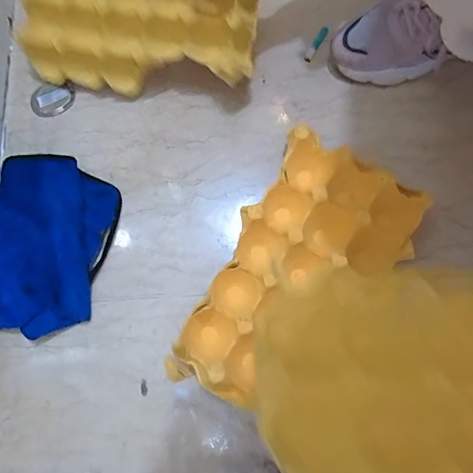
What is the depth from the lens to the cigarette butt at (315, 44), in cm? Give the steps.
Edge pixels: (328, 26), (305, 61)
Actual size across the view ≈ 5.4 cm
Apparent size = √((328 − 305)² + (61 − 26)²) = 42 px
Focal length ≈ 420 px
Distance = focal length × actual size / apparent size = 420 × 5.4 / 42 = 54.0 cm
